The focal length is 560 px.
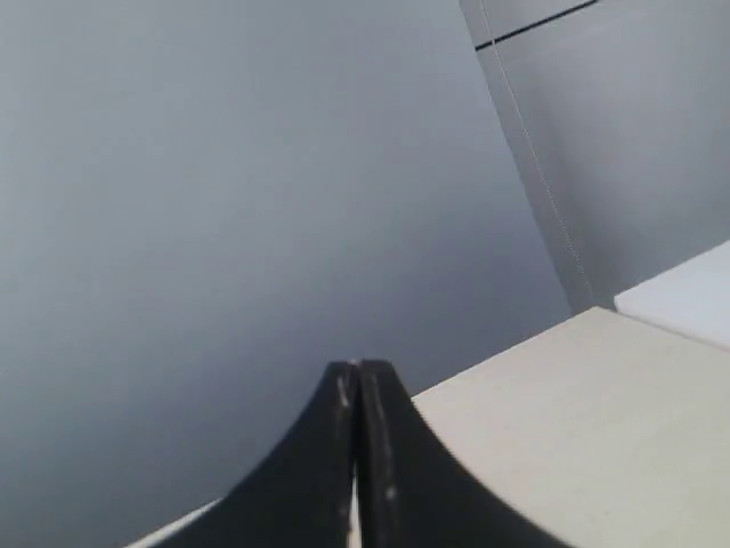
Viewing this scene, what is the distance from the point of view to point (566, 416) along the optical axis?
0.532 meters

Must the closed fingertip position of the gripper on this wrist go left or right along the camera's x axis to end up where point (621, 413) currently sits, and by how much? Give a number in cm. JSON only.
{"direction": "right", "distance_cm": 22.8}

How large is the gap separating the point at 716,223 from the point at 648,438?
0.726 m

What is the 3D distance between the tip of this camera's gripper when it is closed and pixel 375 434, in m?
0.033

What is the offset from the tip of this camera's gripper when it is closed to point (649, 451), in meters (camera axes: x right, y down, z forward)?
(0.223, 0.124, 0.322)

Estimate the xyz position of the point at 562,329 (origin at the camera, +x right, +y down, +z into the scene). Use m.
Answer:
(0.247, 0.097, 0.700)

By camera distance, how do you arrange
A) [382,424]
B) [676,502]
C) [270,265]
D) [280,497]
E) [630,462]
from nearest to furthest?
[280,497] < [382,424] < [676,502] < [630,462] < [270,265]

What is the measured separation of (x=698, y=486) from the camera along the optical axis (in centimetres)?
39.0

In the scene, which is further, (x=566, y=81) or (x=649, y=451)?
(x=566, y=81)

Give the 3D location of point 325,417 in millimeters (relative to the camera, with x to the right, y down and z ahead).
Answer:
(-6, 27, 90)

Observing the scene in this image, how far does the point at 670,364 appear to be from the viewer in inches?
21.15

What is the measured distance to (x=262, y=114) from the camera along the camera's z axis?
0.840m

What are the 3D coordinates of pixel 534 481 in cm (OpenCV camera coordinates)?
(14.1, 19.0, 46.7)

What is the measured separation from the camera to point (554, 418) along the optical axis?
535 millimetres

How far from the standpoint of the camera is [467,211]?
0.928 meters

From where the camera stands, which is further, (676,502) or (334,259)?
(334,259)

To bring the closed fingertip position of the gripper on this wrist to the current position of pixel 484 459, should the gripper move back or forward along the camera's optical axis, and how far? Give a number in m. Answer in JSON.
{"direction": "forward", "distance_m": 0.403}

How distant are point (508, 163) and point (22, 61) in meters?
0.729

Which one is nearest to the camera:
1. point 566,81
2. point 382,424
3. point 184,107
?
point 382,424

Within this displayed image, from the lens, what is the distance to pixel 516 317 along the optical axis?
0.975 metres

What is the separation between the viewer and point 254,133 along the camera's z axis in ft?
2.757

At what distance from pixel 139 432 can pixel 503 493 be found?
23.76 inches

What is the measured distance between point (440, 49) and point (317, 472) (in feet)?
2.918

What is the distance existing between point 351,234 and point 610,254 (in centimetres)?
47.2

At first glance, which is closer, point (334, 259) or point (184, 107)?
point (184, 107)

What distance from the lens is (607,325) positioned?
0.661 metres

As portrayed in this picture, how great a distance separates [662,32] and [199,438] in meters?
1.013
